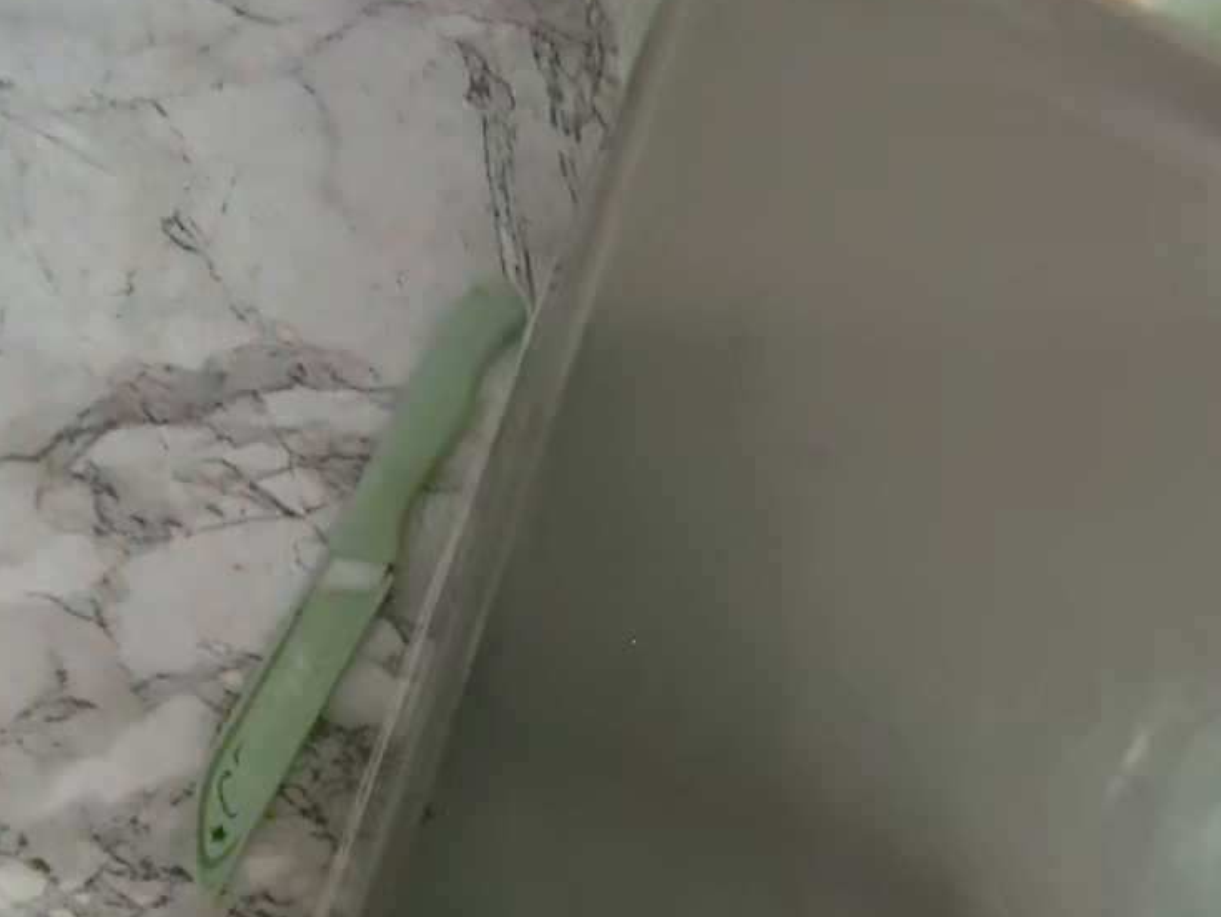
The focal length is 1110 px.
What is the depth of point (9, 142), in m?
0.297
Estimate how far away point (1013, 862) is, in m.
0.105
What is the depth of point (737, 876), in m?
0.099
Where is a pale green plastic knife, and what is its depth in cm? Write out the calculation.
Location: (318, 638)
Opposite edges: (196, 864), (507, 288)
Apparent size = sqrt((507 - 196)**2 + (864 - 288)**2) = 655 px
Physical size ~ 16.2 cm
Distance = focal length * physical size / apparent size = 1110 * 16.2 / 655 = 27.5 cm
